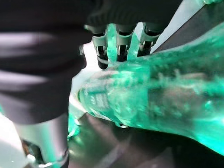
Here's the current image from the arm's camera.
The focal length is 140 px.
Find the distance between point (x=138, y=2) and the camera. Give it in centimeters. about 6.3 cm
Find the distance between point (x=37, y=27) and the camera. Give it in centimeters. about 4.3 cm
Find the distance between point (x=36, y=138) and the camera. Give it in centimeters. about 6.5 cm
